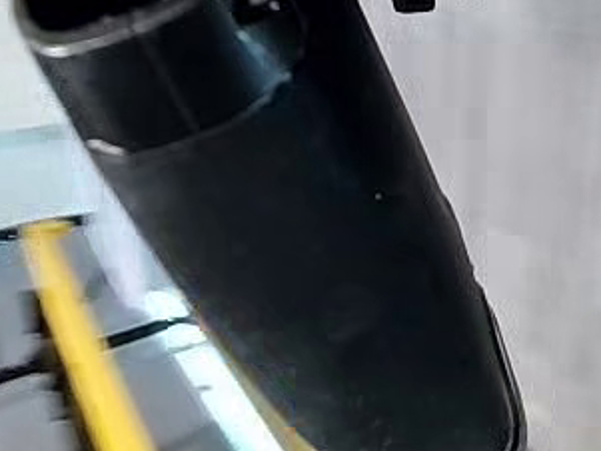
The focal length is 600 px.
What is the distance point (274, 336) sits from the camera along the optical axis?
0.07 m

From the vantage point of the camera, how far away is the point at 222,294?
0.07 m

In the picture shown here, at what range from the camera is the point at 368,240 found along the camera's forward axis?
6.2 cm

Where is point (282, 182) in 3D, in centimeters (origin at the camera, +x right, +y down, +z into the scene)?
(-0.2, -0.4, 5.8)

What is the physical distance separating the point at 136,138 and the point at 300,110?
0.01m

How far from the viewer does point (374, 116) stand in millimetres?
60

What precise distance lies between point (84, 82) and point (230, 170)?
0.045ft

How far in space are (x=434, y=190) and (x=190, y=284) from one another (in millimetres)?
28

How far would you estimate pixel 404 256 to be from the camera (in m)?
0.06

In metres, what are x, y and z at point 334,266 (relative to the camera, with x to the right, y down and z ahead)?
(0.004, 0.004, 0.062)

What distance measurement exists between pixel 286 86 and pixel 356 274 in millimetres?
21

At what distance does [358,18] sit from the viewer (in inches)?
2.38

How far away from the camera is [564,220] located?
0.83 meters

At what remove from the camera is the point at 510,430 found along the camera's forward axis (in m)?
0.08

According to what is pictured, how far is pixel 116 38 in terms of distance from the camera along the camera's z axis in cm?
5.1

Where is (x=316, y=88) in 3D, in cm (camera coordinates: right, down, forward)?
(0.1, -1.3, 5.6)

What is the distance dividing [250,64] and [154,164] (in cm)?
1.2
